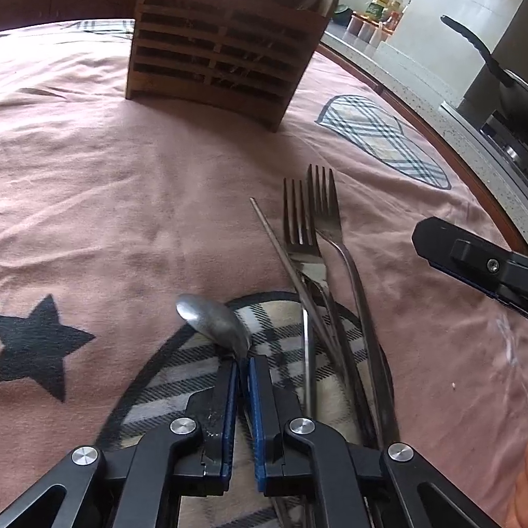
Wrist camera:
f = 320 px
Any idea how wide the spoon @ column 212, row 318 is? -> About 1.6 cm.
What's your best estimate of how long the spoon @ column 212, row 318 is? -> About 3.8 cm.
Between the spoon @ column 212, row 318 and the brown wooden utensil holder, what's closest to the camera? -> The spoon.
Tell me how far it is between the spoon @ column 212, row 318 and the brown wooden utensil holder @ column 209, row 42. -> About 21.0 cm.
